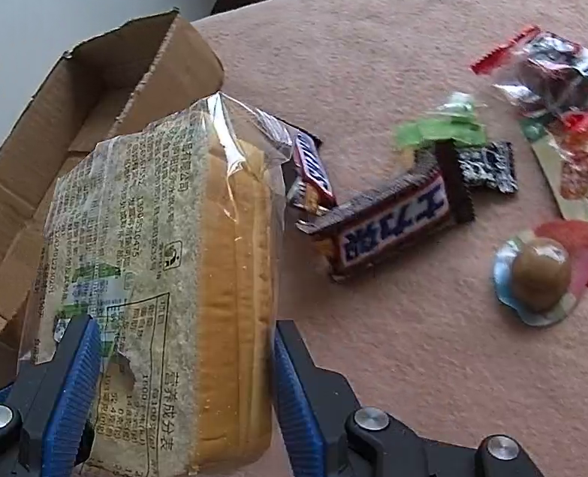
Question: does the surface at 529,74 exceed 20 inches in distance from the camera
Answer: No

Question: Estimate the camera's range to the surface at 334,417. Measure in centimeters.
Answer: Depth: 8.1 centimeters.

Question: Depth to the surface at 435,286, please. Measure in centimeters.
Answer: About 19.5 centimeters.

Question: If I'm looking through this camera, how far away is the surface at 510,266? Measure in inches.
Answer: Around 7.0 inches.

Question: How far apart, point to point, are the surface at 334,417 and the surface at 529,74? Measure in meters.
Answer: The distance is about 0.200 meters.

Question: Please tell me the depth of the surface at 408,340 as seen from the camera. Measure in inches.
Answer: Roughly 7.4 inches.

